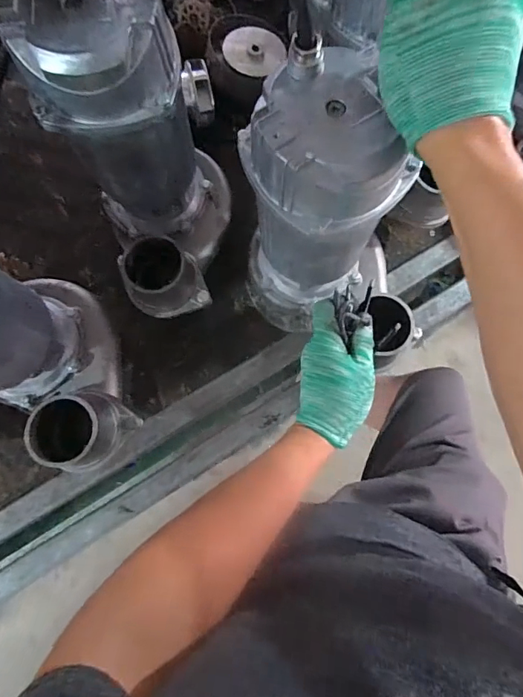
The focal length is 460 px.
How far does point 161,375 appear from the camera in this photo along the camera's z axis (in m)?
0.654

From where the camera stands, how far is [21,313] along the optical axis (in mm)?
434

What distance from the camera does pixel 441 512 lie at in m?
0.583

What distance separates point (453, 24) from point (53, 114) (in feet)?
1.028

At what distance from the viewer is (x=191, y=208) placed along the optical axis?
0.596 m

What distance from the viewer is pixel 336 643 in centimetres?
28.8

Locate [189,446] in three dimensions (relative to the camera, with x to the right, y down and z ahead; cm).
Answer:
(-9.7, 12.6, 64.1)

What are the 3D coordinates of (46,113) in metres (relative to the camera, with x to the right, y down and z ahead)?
(-0.179, -0.199, 0.369)

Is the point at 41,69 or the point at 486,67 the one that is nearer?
the point at 486,67

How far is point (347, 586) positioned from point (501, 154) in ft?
0.997

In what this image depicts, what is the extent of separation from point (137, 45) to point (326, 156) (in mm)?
173

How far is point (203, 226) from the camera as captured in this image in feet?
1.989

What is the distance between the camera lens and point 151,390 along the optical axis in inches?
25.62

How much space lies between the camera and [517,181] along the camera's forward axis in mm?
239

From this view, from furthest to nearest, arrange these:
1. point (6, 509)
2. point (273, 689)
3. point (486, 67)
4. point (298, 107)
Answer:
point (6, 509)
point (298, 107)
point (273, 689)
point (486, 67)

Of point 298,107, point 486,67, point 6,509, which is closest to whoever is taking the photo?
point 486,67

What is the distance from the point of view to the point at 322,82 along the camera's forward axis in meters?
0.311

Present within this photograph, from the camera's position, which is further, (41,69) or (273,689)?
(41,69)

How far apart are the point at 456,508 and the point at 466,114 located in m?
0.526

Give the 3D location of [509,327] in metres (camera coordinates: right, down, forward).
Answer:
(0.148, -0.015, 0.269)

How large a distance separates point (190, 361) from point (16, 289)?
27.1 centimetres

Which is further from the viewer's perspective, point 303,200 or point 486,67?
point 303,200

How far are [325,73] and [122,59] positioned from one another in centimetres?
15.4
